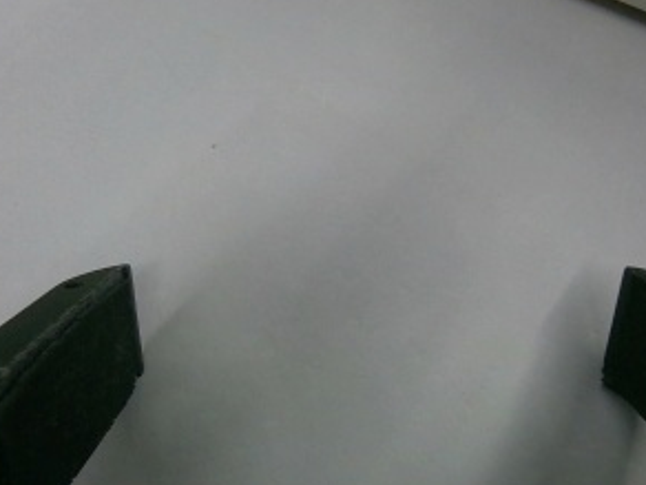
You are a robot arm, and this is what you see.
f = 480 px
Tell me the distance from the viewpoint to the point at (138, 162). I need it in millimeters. approximately 123 millimeters
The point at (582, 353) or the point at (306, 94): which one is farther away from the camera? the point at (306, 94)
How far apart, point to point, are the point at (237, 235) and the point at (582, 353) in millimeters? approximately 80 millimeters
